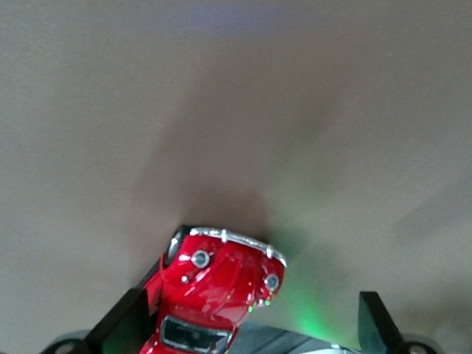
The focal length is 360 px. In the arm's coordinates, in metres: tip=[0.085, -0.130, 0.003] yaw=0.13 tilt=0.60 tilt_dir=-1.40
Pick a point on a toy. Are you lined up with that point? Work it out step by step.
Toy: at (214, 300)
Spot straight below the gripper: (257, 268)
Offset right in the picture ≈ -0.015 m
Offset up in the picture ≈ 0.023 m, after correcting for the viewing angle (in raw pixels, the point is below the landing spot)
Picture right, in the arm's axes = (cos(yaw), sin(yaw)) = (cos(0.13), sin(0.13)) = (0.992, 0.130)
Picture up, in the arm's axes = (-sin(yaw), cos(yaw)) = (-0.130, 0.992)
Move = offset right × picture right + offset up × picture up = -0.015 × (0.992, 0.130) + 0.023 × (-0.130, 0.992) = (-0.018, 0.021) m
Target = tip + move = (0.085, -0.130) + (-0.018, 0.021) = (0.067, -0.109) m
Distance to move = √((-0.018)² + 0.021²) = 0.028 m
Lined up (within 0.02 m)? 0.028 ≥ 0.02, so no
